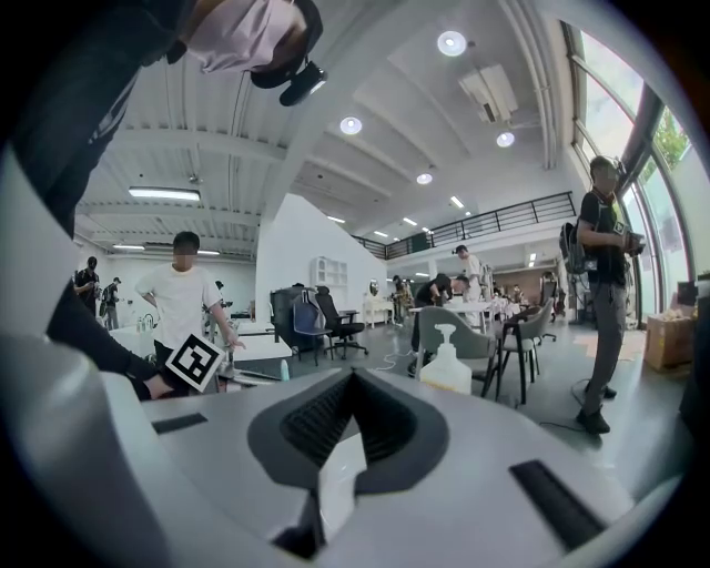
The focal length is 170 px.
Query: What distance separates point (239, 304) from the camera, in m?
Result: It's about 4.258 m away.
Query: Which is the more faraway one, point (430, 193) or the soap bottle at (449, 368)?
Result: Point (430, 193) is the more distant one.
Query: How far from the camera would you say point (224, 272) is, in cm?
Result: Depth: 406.2 cm.
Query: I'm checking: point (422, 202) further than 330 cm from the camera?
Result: Yes.
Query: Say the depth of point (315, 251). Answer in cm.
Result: About 414.1 cm.
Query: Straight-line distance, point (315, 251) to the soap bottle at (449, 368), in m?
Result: Estimated: 4.182 m.
